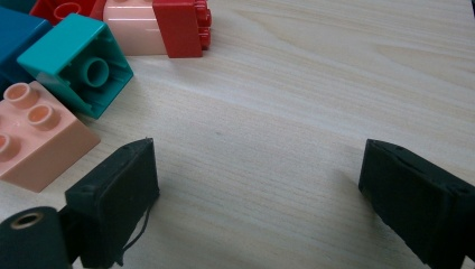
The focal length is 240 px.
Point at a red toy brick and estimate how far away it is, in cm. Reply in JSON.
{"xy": [184, 15], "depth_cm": 11.3}
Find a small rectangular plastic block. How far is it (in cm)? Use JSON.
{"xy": [74, 61], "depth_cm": 9.9}
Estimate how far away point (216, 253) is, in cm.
9.0
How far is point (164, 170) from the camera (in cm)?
10.6
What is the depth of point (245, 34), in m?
0.146
